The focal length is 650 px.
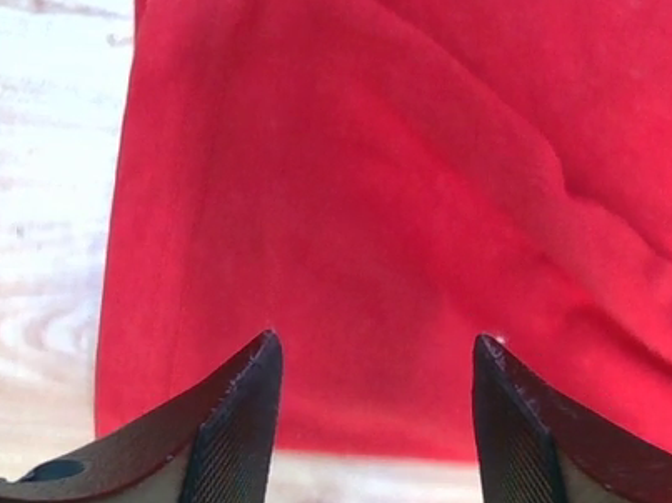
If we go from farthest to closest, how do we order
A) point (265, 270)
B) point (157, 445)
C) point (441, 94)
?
point (265, 270) > point (441, 94) > point (157, 445)

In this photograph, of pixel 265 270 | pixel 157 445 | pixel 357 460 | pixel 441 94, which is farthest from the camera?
pixel 357 460

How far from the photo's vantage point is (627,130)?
0.555 ft

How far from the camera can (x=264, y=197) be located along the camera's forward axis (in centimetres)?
16.4

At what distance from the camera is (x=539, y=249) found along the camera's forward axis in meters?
0.175

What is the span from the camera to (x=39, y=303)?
0.561 feet

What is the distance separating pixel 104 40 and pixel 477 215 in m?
0.100

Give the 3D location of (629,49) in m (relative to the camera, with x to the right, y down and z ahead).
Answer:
(0.075, -0.052, 0.163)

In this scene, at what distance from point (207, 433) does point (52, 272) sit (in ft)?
0.316

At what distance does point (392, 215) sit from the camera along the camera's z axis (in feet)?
0.556

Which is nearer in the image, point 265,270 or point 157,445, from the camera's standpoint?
point 157,445

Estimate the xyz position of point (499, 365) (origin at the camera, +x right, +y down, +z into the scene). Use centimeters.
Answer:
(3.1, 2.2, 12.2)

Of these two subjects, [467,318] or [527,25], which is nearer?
[527,25]

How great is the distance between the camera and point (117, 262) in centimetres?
16.5

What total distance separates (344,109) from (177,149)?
0.041 metres

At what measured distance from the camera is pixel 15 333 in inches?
6.81

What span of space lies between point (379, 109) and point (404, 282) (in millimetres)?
47

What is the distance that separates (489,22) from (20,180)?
0.393ft

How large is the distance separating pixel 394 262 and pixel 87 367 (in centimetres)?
8.7

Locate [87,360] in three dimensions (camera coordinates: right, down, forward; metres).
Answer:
(-0.066, 0.029, 0.178)

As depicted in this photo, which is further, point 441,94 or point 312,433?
point 312,433

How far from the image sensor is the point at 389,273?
17.4cm

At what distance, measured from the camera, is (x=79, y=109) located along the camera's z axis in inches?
6.19
